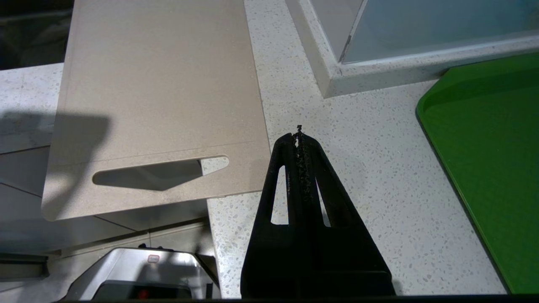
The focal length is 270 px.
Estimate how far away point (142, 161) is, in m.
0.30
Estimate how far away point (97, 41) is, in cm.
36.4
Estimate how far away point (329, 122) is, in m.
0.33
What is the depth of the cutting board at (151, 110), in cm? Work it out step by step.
Real size ≈ 25.2 cm
Opposite edges: (57, 110), (262, 110)
Apparent size = 262 - 57 = 205 px
Depth = focal length * real size / apparent size = 270 * 25.2 / 205 = 33.2 cm
